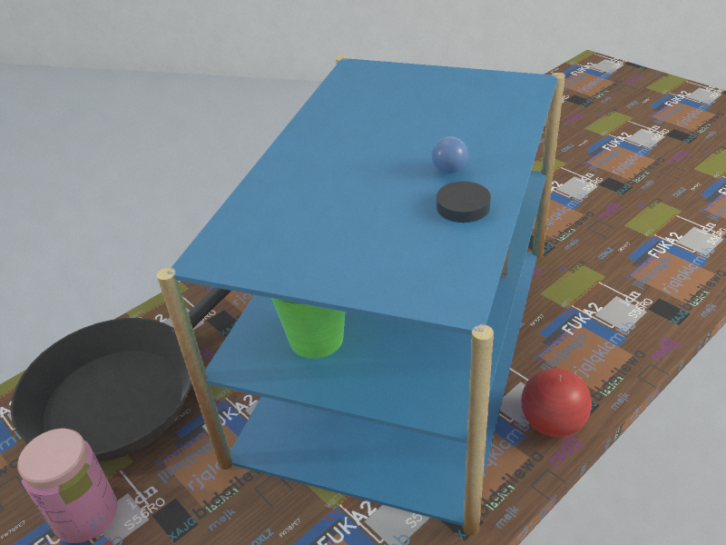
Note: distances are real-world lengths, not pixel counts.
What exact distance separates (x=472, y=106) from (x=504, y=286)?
232 millimetres

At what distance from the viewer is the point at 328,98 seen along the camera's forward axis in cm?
95.8

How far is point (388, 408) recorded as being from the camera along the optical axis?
29.46 inches

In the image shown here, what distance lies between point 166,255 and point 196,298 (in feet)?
4.871

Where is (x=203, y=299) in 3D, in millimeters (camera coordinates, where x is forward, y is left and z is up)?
(1053, 232, -39)

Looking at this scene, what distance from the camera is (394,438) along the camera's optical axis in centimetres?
90.4

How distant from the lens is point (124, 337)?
1.051 meters

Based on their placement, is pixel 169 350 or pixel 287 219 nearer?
pixel 287 219

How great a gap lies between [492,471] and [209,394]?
34.7 centimetres

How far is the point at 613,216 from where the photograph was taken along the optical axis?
1.232 meters

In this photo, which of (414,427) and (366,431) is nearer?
(414,427)

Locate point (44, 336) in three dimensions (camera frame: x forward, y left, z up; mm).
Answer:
(2280, 1003, -202)

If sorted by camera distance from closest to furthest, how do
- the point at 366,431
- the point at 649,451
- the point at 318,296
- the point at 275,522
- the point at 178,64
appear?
the point at 318,296 → the point at 275,522 → the point at 366,431 → the point at 649,451 → the point at 178,64

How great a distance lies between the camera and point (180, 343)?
2.465 feet

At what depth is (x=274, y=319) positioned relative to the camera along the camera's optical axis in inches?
33.93

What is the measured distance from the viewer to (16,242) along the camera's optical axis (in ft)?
8.794

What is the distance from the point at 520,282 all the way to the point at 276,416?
428mm
